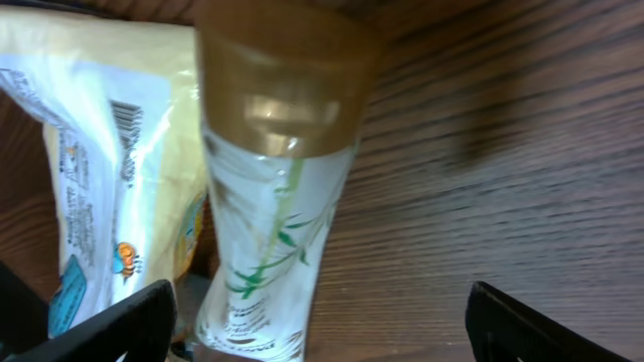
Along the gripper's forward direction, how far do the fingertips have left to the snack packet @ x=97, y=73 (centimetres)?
4.3 centimetres.
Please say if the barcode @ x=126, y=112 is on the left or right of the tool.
That's left.
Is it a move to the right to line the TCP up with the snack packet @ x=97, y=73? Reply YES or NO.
NO.
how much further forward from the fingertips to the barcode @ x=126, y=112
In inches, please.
Around 1.4 inches to go.
